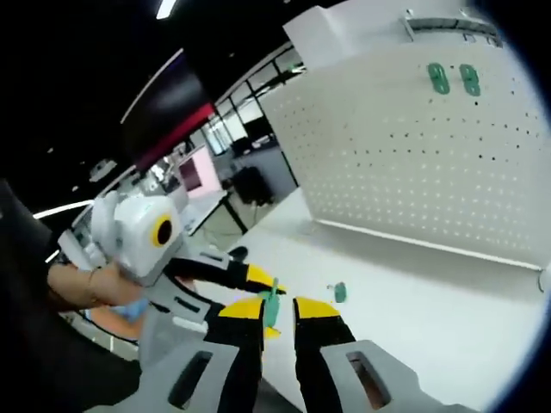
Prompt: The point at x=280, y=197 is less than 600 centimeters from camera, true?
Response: yes

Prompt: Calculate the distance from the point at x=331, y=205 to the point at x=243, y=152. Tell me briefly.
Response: About 271.5 centimeters.

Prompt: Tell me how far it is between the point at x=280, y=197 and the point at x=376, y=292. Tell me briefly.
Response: About 252.7 centimeters.

